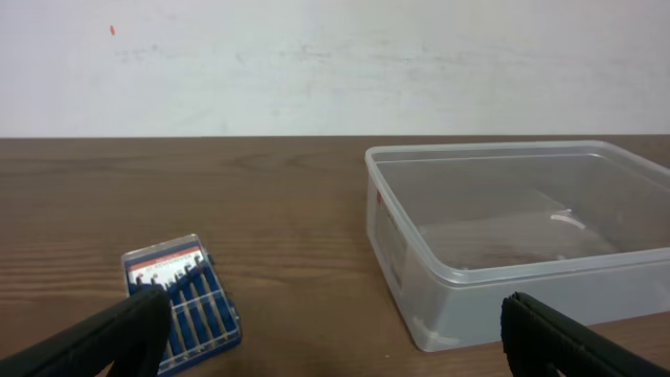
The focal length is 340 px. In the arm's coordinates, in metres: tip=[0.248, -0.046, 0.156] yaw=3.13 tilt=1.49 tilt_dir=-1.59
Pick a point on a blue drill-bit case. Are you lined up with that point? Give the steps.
Blue drill-bit case: at (171, 266)
Spot straight below the gripper: below the image
Offset right in the image ~ -0.146 m
Offset up in the image ~ 0.173 m
Image right, in the arm's axes = (cos(yaw), sin(yaw)) = (cos(3.13), sin(3.13)) = (-1.000, 0.012)
Image up, in the arm's axes = (-sin(yaw), cos(yaw)) = (-0.012, -1.000)
Move = offset right * image right + offset up * image up = -0.146 * (-1.000, 0.012) + 0.173 * (-0.012, -1.000) = (0.144, -0.175) m
Goal = tip + move = (0.248, -0.046) + (0.144, -0.175) = (0.392, -0.221) m
Length of the move = sqrt(0.144**2 + (-0.175)**2) = 0.227 m
Lined up (within 0.02 m)? 0.227 >= 0.02, so no
